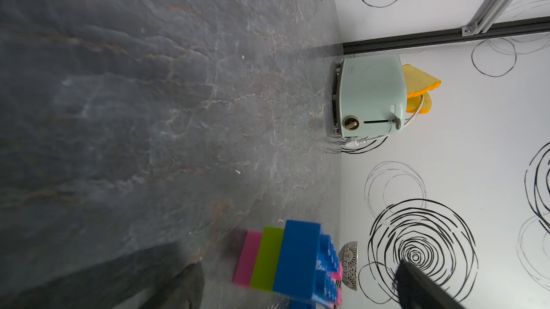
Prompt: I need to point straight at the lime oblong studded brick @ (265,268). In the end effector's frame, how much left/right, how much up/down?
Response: Left by 1.9 centimeters, down by 2.4 centimeters.

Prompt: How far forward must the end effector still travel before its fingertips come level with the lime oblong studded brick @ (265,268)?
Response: 1.8 centimeters.

